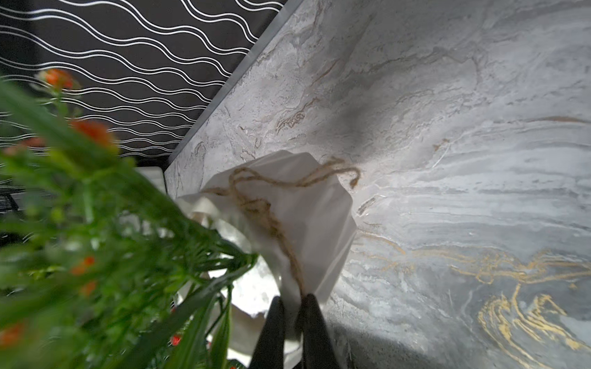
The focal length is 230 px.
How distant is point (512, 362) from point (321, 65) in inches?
10.45

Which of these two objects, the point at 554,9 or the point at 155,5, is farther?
the point at 155,5

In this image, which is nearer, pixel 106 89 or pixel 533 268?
pixel 533 268

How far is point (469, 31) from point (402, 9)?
0.174 ft

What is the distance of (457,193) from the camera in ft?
0.548

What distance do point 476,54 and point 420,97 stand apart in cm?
3.9

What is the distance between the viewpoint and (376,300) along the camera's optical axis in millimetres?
222

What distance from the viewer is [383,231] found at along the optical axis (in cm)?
20.8

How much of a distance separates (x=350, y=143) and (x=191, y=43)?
0.247 meters

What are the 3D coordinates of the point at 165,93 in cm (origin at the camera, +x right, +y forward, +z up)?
(-21.6, 38.4, 14.1)

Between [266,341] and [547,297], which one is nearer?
[266,341]

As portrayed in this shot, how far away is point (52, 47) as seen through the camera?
263 millimetres

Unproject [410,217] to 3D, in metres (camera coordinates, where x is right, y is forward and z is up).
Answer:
(0.094, 0.191, -0.025)

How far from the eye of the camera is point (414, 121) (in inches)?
7.13

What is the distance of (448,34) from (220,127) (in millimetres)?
327

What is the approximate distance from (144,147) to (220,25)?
379 mm

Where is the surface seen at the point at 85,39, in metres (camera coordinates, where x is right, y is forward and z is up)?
(-0.242, 0.264, 0.156)

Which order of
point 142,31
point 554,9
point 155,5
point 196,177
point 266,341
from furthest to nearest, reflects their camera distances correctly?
1. point 196,177
2. point 142,31
3. point 155,5
4. point 554,9
5. point 266,341

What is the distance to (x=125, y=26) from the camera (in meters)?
0.259

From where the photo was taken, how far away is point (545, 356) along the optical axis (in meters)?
0.146

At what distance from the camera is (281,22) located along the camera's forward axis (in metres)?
0.268

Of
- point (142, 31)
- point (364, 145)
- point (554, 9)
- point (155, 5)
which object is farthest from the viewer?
point (142, 31)

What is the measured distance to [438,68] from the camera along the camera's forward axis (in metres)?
0.166
